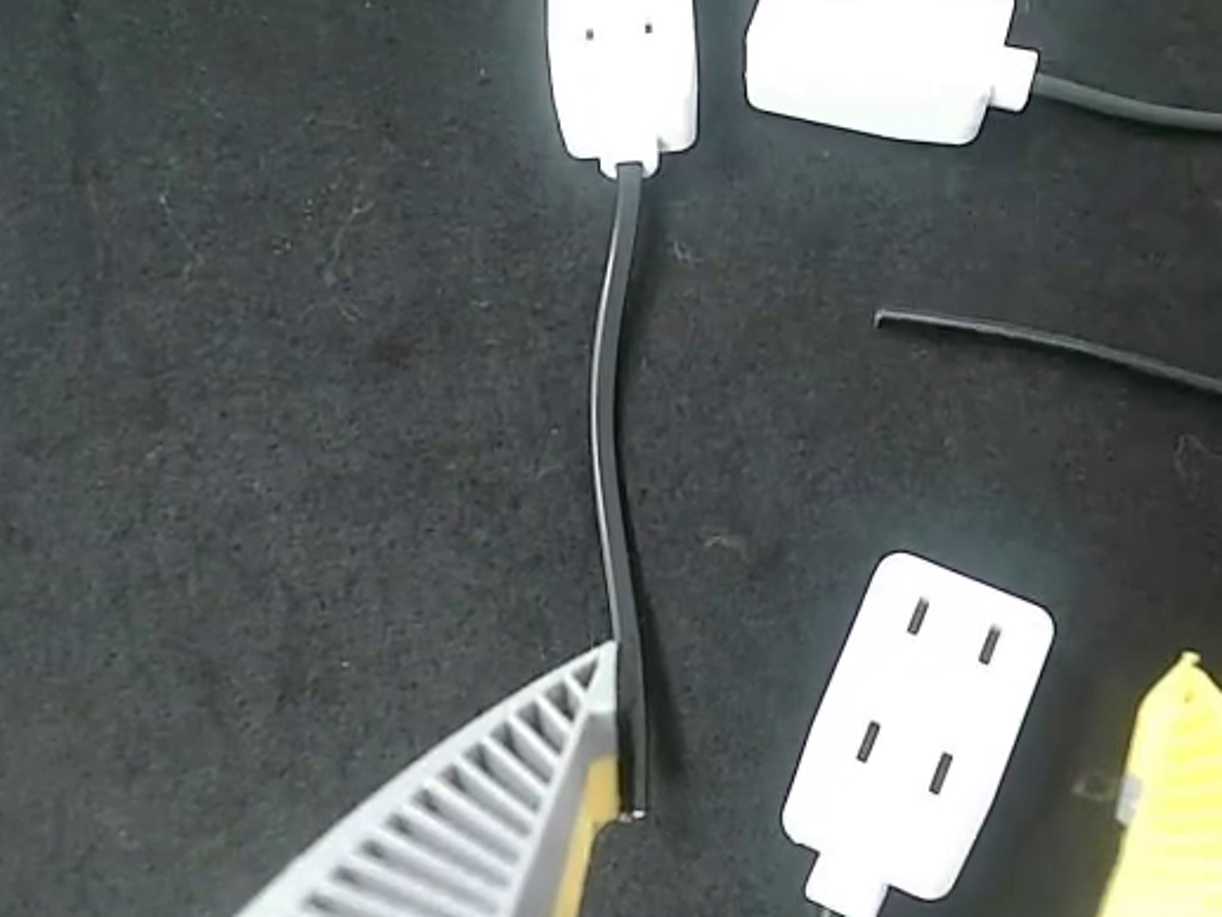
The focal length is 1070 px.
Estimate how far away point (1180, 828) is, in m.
0.104
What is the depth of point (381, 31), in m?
0.237
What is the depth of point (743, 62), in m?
0.227
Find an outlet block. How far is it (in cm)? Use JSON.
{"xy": [923, 733], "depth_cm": 16.3}
